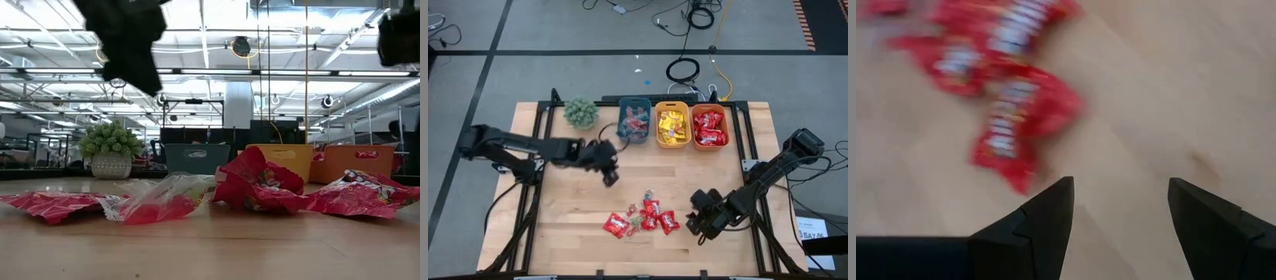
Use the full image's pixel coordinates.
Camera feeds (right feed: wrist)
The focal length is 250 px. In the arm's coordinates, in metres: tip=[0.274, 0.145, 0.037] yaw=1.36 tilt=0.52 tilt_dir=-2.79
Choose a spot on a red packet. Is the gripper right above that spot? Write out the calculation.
Red packet: at (1017, 117)
Where the gripper would land: (1139, 177)
Error right in the image ≈ -0.070 m
Error up in the image ≈ 0.036 m
Image right, in the arm's axes = (cos(yaw), sin(yaw)) = (cos(1.36), sin(1.36)) = (0.209, 0.978)
Image up, in the arm's axes = (-sin(yaw), cos(yaw)) = (-0.978, 0.209)
Move = error right · image right + error up · image up = -0.070 · (0.209, 0.978) + 0.036 · (-0.978, 0.209) = (-0.050, -0.061) m
New position = tip + move = (0.274, 0.145) + (-0.050, -0.061) = (0.224, 0.084) m
Length of the move = √((-0.050)² + (-0.061)²) = 0.079 m
Lined up (within 0.02 m)? 0.079 ≥ 0.02, so no
